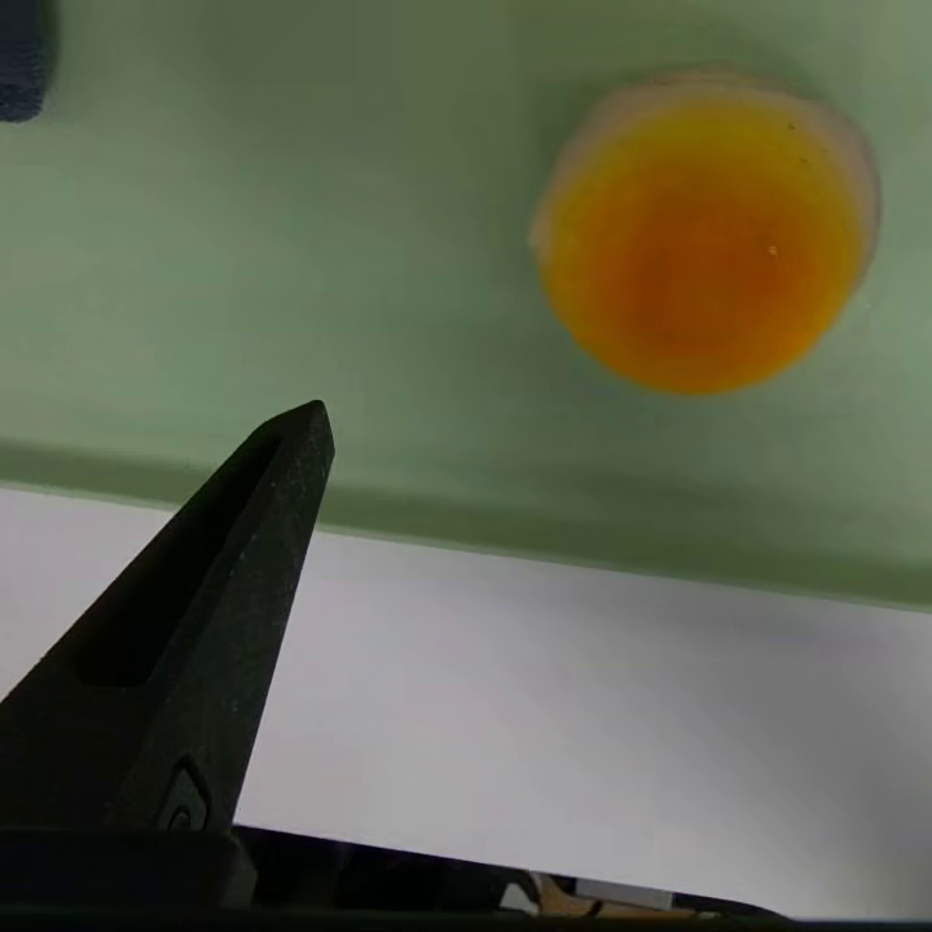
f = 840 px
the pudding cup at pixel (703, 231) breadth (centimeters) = 5.5
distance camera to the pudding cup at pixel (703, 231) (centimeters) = 13.9
